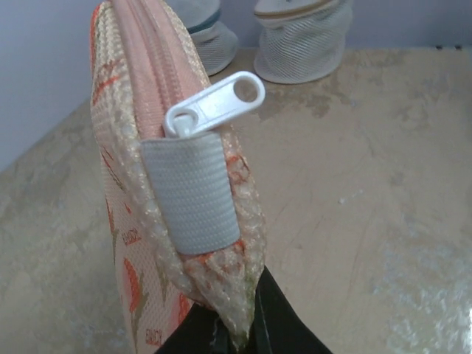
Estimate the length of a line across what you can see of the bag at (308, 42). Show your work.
Physical size ≈ 14.8 cm
Endpoints: (259, 42), (344, 42)
Size in the image = 344 - 259 = 85 px
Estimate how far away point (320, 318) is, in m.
0.253
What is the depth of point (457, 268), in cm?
26.0
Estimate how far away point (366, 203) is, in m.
0.323
